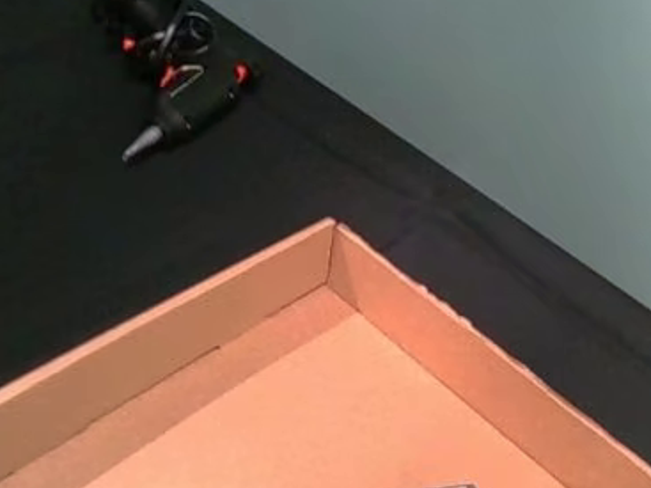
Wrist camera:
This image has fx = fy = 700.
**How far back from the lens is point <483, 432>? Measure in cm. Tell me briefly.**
The scene depth at point <483, 432> is 29.3 centimeters.

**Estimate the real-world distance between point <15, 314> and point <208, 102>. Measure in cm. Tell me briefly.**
Point <15, 314> and point <208, 102> are 17.1 centimeters apart.

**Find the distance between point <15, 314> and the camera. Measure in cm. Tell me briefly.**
Point <15, 314> appears at a camera distance of 31.5 centimeters.

